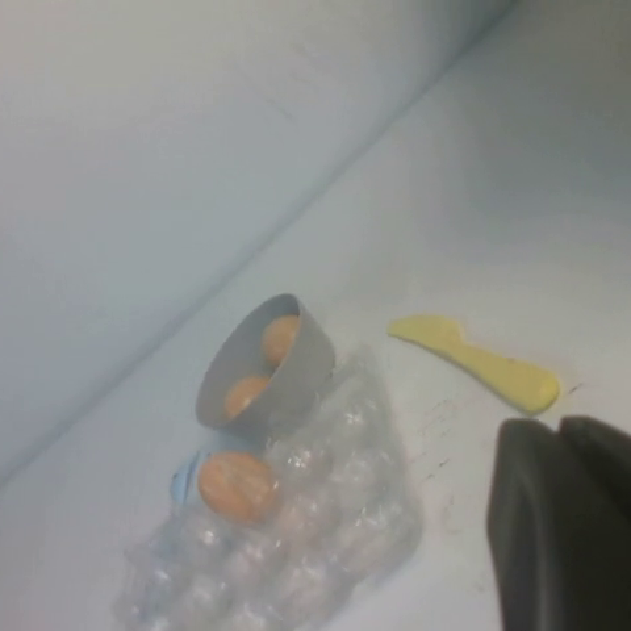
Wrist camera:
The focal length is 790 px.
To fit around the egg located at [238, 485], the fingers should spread 0.05 m.
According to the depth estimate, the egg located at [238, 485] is 0.53 m from the camera.
